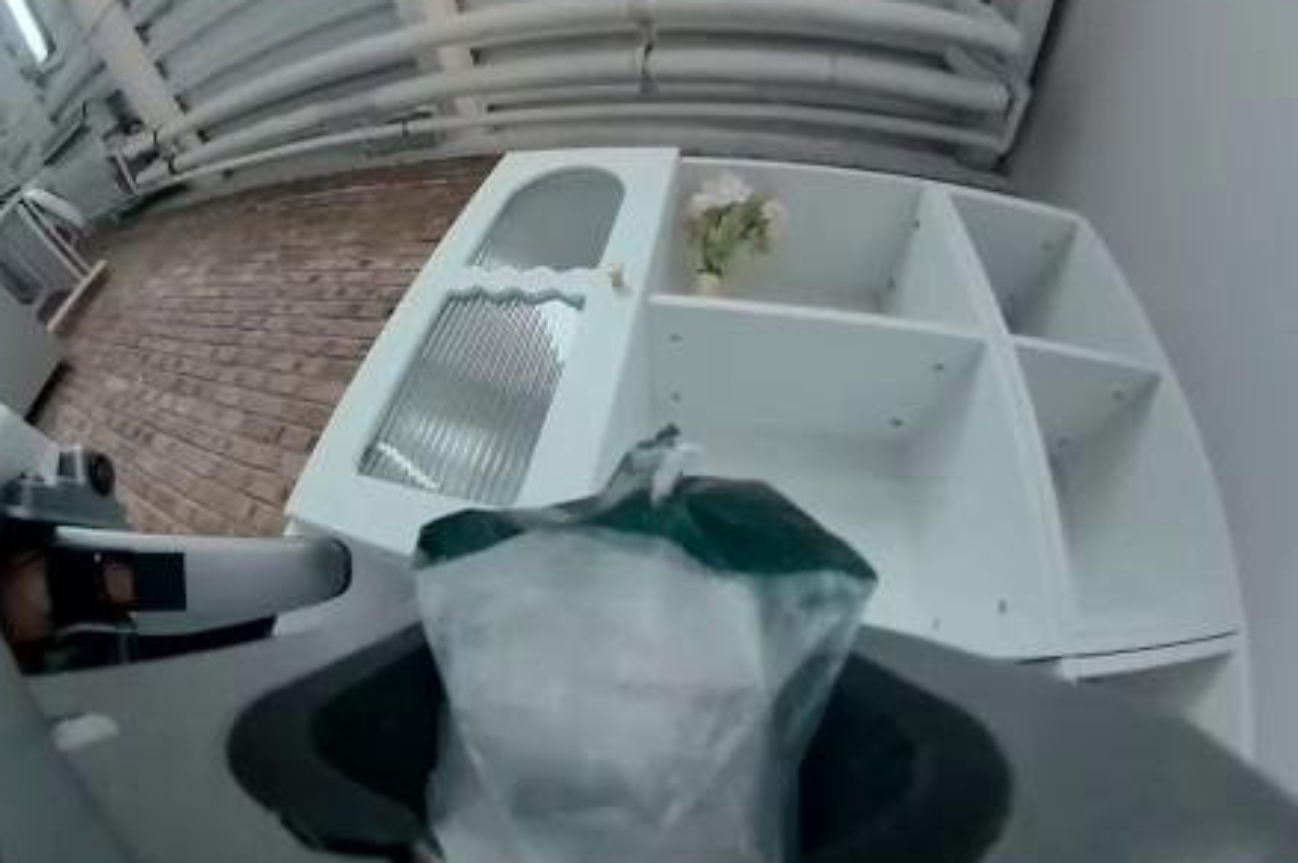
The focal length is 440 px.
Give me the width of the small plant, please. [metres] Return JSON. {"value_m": 0.139}
